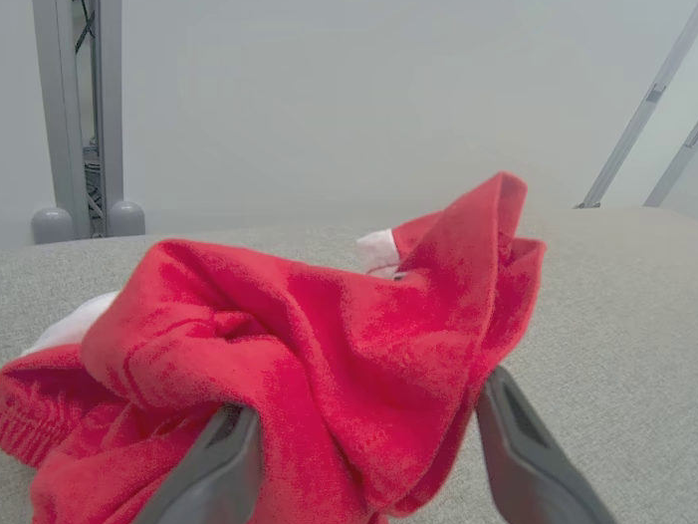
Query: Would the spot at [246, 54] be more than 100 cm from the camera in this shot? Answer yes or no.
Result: no
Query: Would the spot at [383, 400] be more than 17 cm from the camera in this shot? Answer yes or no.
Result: no
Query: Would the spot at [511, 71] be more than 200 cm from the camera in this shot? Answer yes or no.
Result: no
